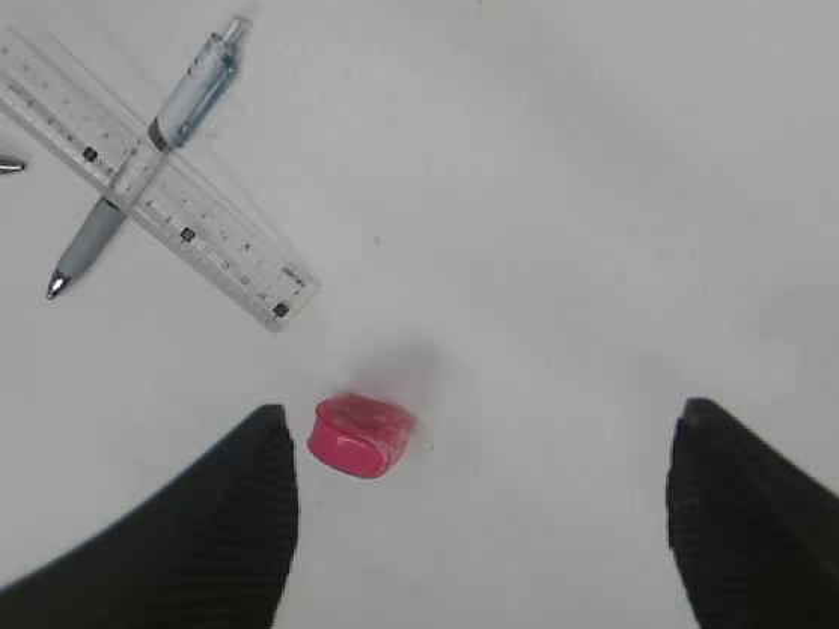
How much reach is still needed along the approach axis to get level with the pen seen at <192, 95>, in cm?
Answer: 21.1
How much reach is still needed along the approach axis to get level with the pink sharpener seen at <359, 437>, in cm?
Answer: 14.4
How much should the claw move across and up or down to aim at the pen seen at <192, 95>, in cm? Positive means right and down.
Answer: -11.3, -1.1
The pink sharpener seen at <359, 437> — how much sideways and how much up or down to line up, in cm? Count right and down as positive.
Answer: -4.5, +11.1
